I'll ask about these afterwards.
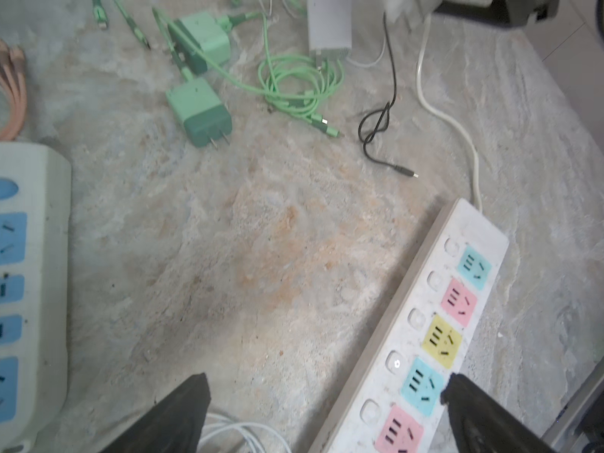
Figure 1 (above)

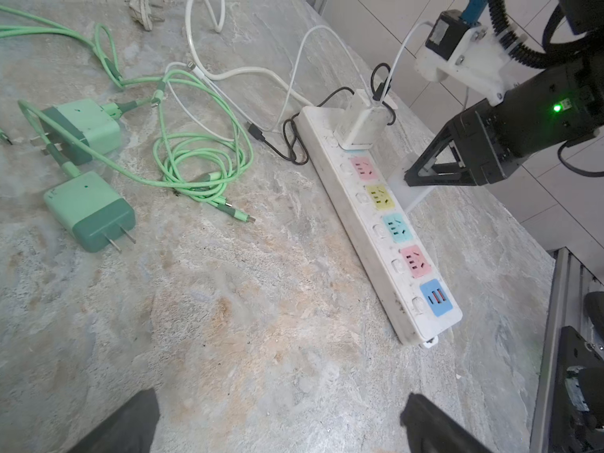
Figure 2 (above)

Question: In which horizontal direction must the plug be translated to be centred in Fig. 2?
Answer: Right

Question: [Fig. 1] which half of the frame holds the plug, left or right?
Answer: Left

